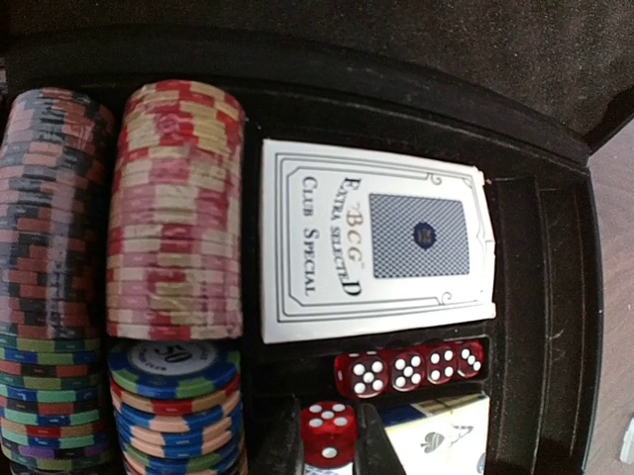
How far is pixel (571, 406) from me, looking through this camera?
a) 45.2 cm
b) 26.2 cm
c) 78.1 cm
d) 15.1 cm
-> d
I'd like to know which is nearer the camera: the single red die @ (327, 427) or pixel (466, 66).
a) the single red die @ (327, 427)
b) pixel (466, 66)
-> a
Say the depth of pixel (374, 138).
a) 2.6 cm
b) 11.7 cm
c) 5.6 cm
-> b
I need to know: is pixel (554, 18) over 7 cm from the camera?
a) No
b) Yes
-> b
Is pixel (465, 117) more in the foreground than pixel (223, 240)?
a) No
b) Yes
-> a
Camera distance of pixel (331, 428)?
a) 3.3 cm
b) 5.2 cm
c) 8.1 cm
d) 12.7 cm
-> c
